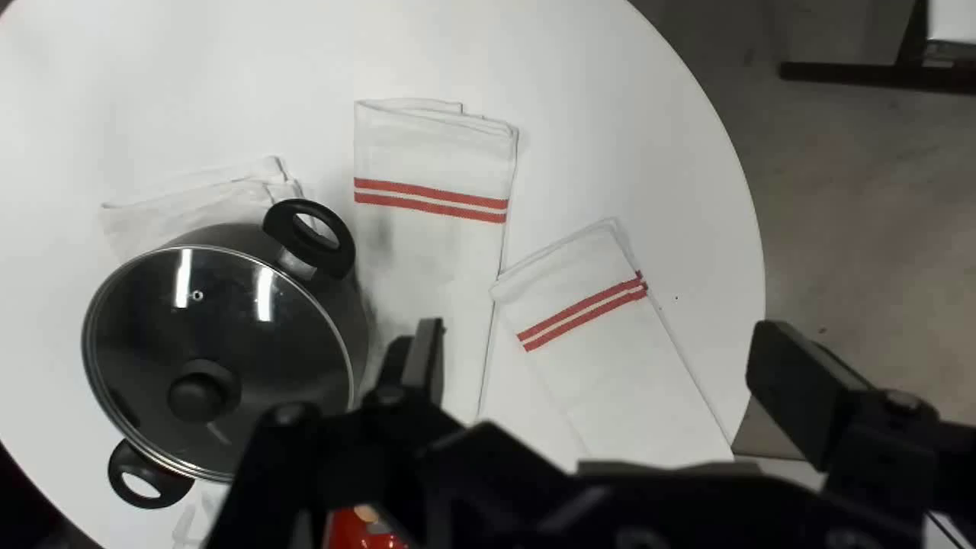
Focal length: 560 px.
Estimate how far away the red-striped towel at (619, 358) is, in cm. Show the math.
True span ≈ 14.4 cm
Endpoints: (550, 393), (668, 334)
Span in the image = √((668 - 550)² + (393 - 334)²) = 132 px
Distance from the camera = focal length × true span / span in the image = 560 × 14.4 / 132 = 61.1 cm
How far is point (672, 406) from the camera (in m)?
0.63
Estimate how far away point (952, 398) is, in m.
1.51
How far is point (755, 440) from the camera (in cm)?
151.6
